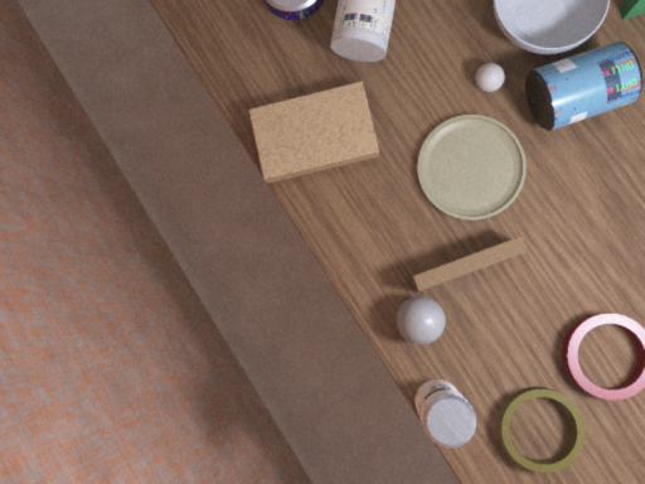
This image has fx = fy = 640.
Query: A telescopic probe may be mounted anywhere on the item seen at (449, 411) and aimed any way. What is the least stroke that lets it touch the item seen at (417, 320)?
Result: about 4.4 cm
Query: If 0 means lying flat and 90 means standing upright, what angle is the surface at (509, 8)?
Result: about 35°
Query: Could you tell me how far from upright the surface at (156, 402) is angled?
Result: about 0°
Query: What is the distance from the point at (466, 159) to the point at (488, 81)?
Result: about 9.6 cm
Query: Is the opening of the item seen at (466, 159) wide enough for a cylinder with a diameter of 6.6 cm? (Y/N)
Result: Y
